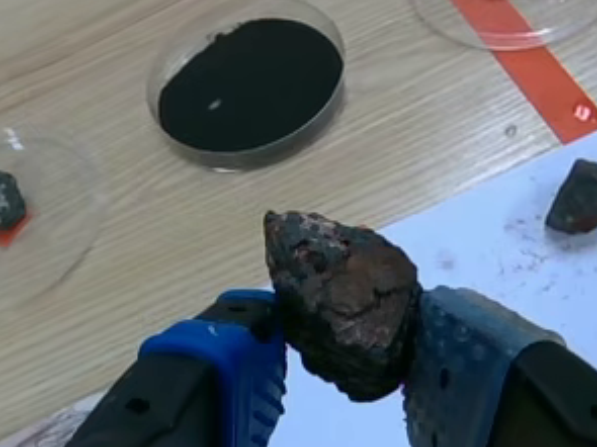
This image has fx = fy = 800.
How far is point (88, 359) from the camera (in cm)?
31.3
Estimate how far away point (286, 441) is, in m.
0.28
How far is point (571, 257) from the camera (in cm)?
28.6
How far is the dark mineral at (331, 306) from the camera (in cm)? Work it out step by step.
True size ≈ 2.3 cm
Edge pixels: (280, 306), (417, 306)
Apparent size = 417 - 280 = 137 px
Depth = focal length · true size / apparent size = 800 · 2.3 / 137 = 13.4 cm
